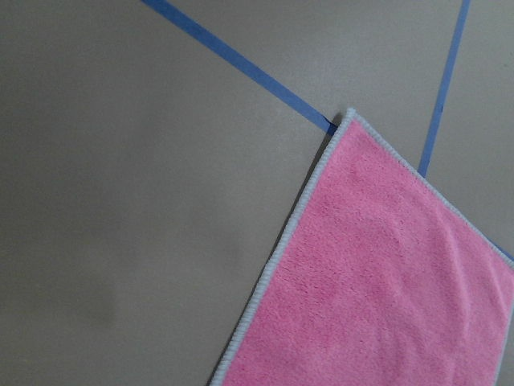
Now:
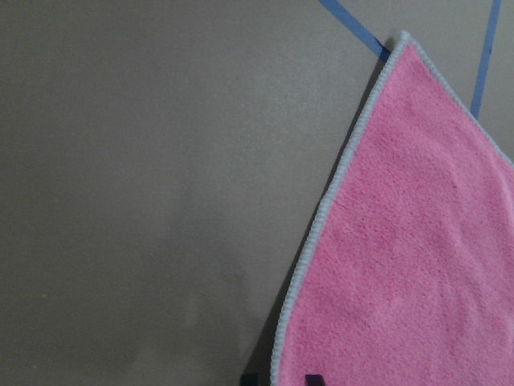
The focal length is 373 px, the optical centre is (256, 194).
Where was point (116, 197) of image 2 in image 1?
[85, 277]
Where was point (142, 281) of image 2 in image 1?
[106, 342]
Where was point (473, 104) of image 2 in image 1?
[421, 162]
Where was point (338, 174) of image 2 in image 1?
[282, 241]
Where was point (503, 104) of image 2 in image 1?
[454, 158]
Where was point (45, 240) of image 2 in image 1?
[29, 315]
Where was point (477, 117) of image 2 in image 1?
[425, 173]
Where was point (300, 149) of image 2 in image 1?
[248, 221]
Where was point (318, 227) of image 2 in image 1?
[261, 288]
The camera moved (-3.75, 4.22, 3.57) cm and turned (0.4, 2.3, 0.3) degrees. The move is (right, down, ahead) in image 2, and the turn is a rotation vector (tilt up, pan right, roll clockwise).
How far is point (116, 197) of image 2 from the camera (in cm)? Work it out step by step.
In image 1: (85, 277)
Lens distortion: small
With the camera's turn undone = (85, 277) rotated by (-0.4, -2.3, -0.3) degrees = (67, 282)
Shift in y = 282 - 197 = 85 px
Pixels from centre = 282 - 194 = 88 px
Depth = (focal length * move down - pixels from centre * move ahead) / shift = (373 * 4.22 - 88 * 3.57) / 85 = (1574.06 - 314.16) / 85 = 1259.9 / 85 = 14.8 cm
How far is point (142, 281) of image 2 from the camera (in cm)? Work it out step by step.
In image 1: (106, 342)
Lens distortion: small
With the camera's turn undone = (106, 342) rotated by (-0.4, -2.3, -0.3) degrees = (89, 348)
Shift in y = 348 - 281 = 67 px
Pixels from centre = 348 - 194 = 154 px
Depth = (focal length * move down - pixels from centre * move ahead) / shift = (373 * 4.22 - 154 * 3.57) / 67 = (1574.06 - 549.78) / 67 = 1024.28 / 67 = 15.3 cm
